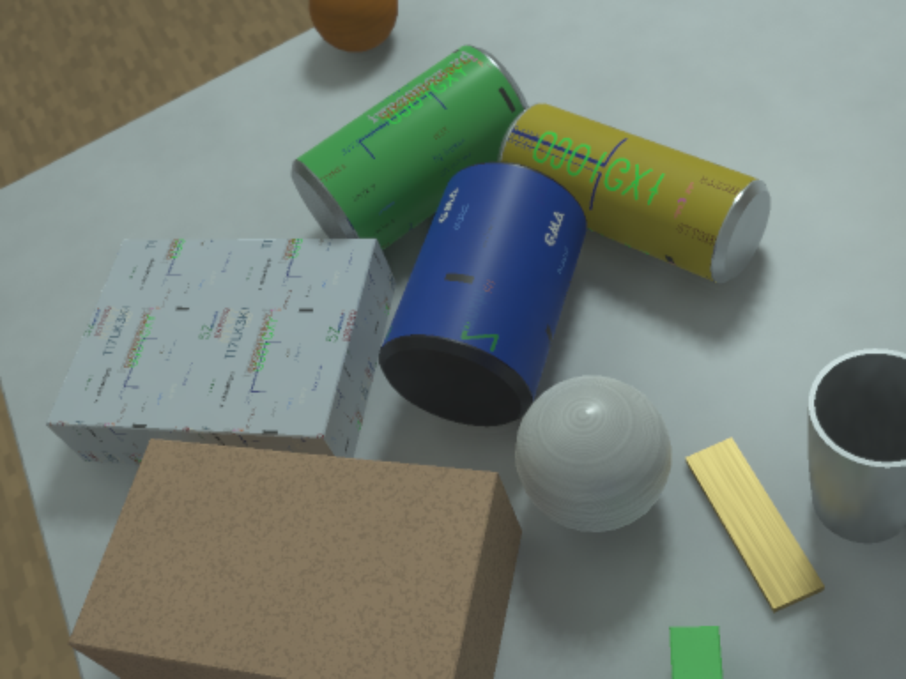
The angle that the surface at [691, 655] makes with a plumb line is 90 degrees.
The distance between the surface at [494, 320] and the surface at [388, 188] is 12 cm.
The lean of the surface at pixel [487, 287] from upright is 68 degrees.
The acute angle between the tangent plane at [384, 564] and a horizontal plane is 0 degrees.
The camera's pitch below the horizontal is 53 degrees.
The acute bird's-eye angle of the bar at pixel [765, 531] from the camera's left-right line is 70 degrees.
